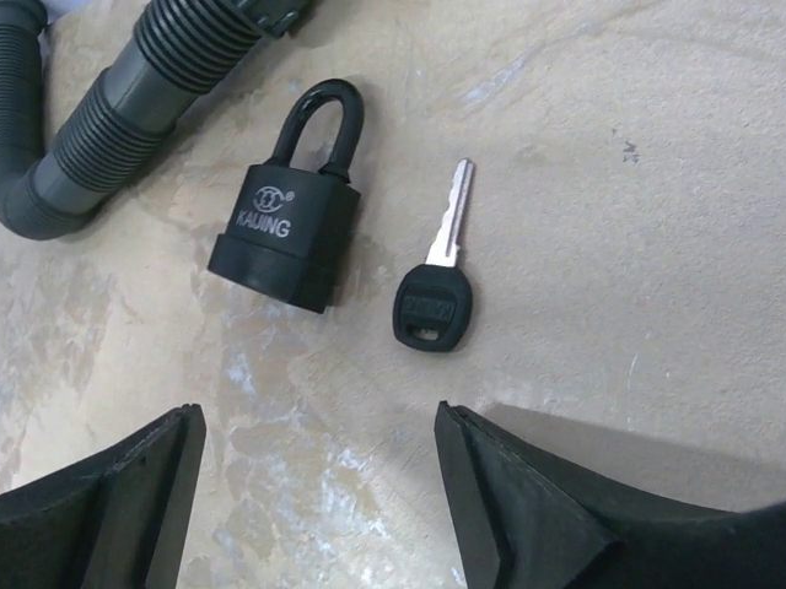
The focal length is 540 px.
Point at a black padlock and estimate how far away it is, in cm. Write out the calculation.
Location: (280, 248)
Opposite edges: (265, 294), (341, 79)
Span in pixels = √((341 - 265)² + (294 - 79)²) = 228 px
True span ≈ 8.8 cm
Distance = focal length · true span / span in pixels = 540 · 8.8 / 228 = 20.8 cm
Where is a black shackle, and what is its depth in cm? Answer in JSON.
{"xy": [338, 91], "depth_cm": 20.5}
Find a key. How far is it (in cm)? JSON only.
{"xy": [435, 293], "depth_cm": 16.9}
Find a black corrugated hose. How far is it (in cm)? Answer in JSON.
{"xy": [48, 189], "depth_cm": 32.8}
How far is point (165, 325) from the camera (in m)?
0.284
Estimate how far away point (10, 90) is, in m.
0.463
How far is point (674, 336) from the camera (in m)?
0.128
